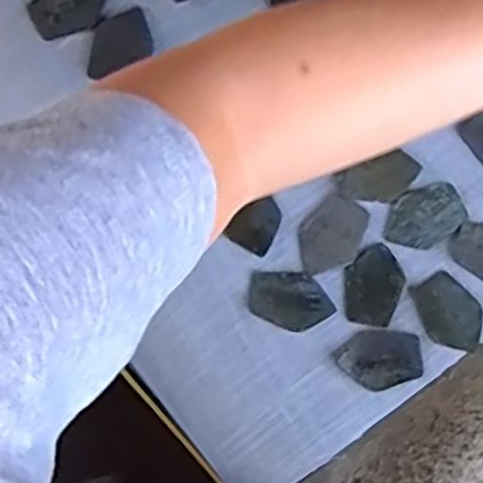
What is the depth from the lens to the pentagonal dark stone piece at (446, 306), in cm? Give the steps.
Edges: (427, 277), (473, 350)
True size across the line of sight ≈ 5.5 cm
Size in pixels = sqrt((473 - 427)^2 + (350 - 277)^2) = 86 px
Focal length ≈ 760 px
Distance from the camera = focal length * true size / size in pixels = 760 * 5.5 / 86 = 48.6 cm
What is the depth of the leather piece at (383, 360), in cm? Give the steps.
Edges: (333, 359), (422, 359)
True size across the line of sight ≈ 5.6 cm
Size in pixels = 422 - 333 = 89 px
Distance from the camera = focal length * true size / size in pixels = 760 * 5.6 / 89 = 47.8 cm
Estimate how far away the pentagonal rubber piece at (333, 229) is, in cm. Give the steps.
Edges: (333, 193), (333, 269)
True size across the line of sight ≈ 4.9 cm
Size in pixels = 269 - 193 = 76 px
Distance from the camera = focal length * true size / size in pixels = 760 * 4.9 / 76 = 49.0 cm
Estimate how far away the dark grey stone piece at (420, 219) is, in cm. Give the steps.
Edges: (387, 217), (467, 216)
True size across the line of sight ≈ 5.2 cm
Size in pixels = sqrt((467 - 387)^2 + (217 - 216)^2) = 80 px
Distance from the camera = focal length * true size / size in pixels = 760 * 5.2 / 80 = 49.4 cm
